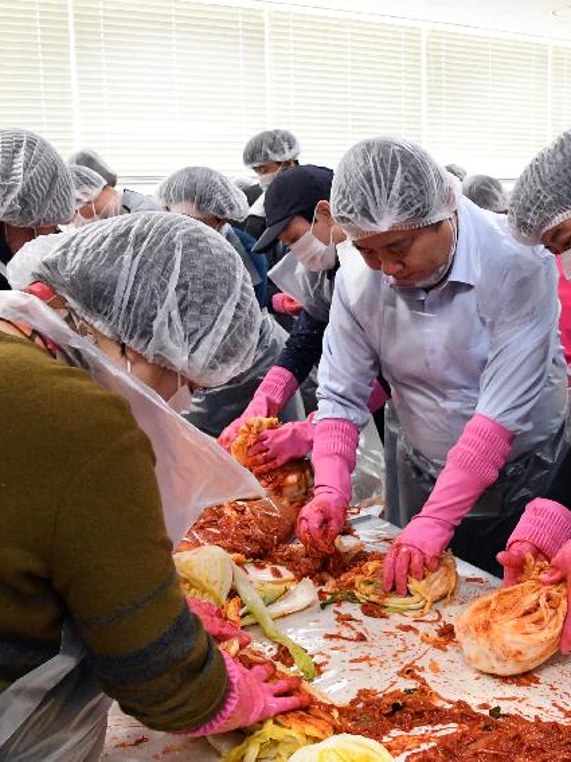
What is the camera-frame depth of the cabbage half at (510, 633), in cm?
185.0
